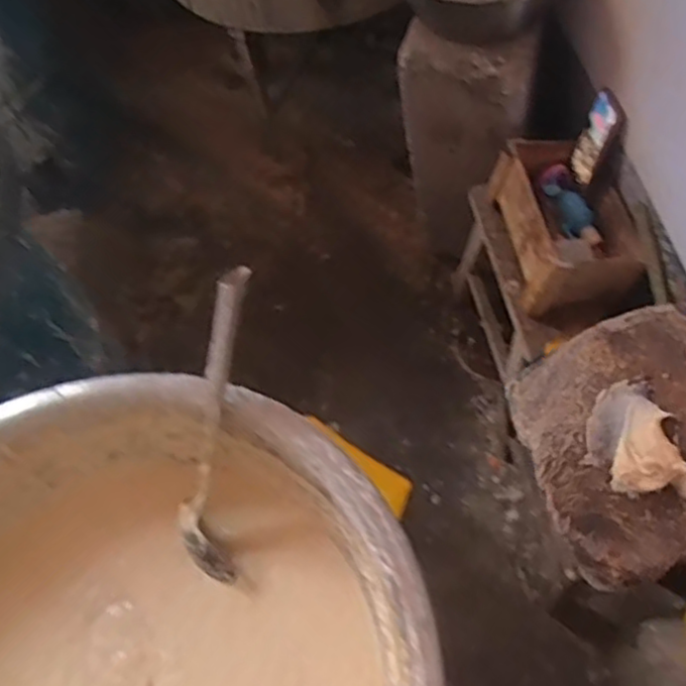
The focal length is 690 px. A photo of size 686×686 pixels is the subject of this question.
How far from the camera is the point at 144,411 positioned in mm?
709

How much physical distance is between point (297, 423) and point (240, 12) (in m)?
0.94

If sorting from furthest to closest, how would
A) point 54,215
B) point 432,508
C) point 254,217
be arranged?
point 254,217
point 54,215
point 432,508

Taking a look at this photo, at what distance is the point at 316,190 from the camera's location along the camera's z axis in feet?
5.45

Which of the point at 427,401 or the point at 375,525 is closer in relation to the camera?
the point at 375,525

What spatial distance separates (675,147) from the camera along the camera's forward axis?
0.83 metres

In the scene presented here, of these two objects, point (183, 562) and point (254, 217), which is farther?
point (254, 217)

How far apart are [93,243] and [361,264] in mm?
572

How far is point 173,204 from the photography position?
166.2 cm

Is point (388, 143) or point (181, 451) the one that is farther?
point (388, 143)

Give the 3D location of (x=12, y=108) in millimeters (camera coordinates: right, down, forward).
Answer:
(-643, -468, 1399)

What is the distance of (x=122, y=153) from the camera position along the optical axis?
1.60 metres

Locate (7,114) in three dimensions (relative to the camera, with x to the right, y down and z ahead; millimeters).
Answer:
(-651, -456, 1399)

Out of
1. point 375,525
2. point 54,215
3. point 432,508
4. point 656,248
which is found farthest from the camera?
point 54,215

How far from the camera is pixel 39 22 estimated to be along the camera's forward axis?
55.71 inches

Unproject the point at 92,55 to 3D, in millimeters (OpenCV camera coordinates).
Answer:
(-639, -745, 1787)

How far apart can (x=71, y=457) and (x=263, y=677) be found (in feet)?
0.94

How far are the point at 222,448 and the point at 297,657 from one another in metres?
0.21

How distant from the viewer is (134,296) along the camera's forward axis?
1539 millimetres

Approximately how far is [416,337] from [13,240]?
2.657ft

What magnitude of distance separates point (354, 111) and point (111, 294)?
75.7cm

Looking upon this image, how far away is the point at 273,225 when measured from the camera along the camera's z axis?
5.393 feet

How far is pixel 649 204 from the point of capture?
932 millimetres
